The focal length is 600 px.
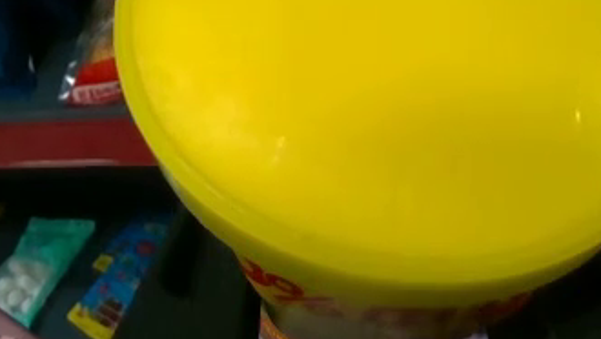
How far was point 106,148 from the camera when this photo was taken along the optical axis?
467mm

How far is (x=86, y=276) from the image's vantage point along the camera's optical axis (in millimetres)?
889

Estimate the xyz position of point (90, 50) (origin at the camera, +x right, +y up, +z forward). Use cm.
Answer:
(-17.3, 9.9, 48.8)

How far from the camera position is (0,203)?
3.370ft

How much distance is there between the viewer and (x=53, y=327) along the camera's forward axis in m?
0.850

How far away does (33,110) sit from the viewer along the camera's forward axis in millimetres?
500

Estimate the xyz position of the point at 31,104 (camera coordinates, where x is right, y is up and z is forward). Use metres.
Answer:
(-0.230, 0.056, 0.510)

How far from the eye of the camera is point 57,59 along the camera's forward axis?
0.569 metres

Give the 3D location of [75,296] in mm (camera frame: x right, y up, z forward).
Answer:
(-324, -183, 871)

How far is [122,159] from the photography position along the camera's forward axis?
46.6 centimetres

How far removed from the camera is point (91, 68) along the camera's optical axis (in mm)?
480

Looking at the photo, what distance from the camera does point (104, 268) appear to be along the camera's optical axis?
2.880 ft
